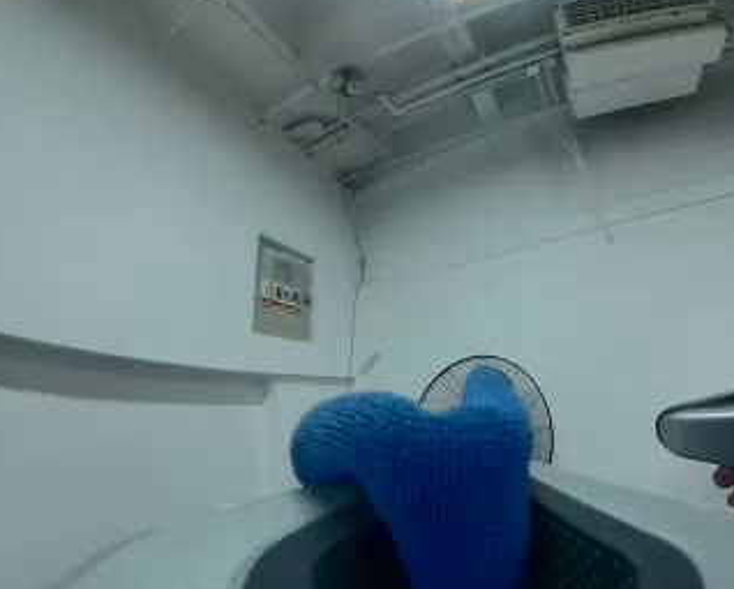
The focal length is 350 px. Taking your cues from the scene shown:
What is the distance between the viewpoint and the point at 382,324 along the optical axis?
8.474 feet

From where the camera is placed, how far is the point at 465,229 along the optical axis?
238.0 centimetres

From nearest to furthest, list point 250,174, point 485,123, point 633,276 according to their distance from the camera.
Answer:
1. point 633,276
2. point 250,174
3. point 485,123

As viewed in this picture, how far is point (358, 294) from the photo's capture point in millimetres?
2759

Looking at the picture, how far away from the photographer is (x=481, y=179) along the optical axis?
2399 mm

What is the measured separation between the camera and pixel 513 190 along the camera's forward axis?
87.86 inches

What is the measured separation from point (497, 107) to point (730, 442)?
2.80 m

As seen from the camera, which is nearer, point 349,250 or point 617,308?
point 617,308

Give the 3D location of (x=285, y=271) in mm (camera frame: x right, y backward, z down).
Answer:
(-506, -2210, -141)

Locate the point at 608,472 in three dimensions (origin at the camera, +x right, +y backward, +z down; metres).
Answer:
(1.267, -1.483, 1.011)

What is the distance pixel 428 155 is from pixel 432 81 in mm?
733

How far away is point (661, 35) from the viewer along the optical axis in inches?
47.88

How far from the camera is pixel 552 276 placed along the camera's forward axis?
1939mm

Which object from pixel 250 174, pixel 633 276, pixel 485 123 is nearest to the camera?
pixel 633 276

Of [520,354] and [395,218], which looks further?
[395,218]

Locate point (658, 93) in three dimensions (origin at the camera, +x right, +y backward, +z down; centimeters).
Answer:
(182.2, -156.8, -137.4)

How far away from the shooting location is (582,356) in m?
1.72

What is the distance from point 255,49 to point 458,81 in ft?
4.15

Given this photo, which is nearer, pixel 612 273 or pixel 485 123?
pixel 612 273

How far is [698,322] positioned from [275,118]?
2.95m

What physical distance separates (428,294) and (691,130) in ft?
7.25

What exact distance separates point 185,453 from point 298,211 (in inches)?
62.36

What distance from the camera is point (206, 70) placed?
1842 millimetres
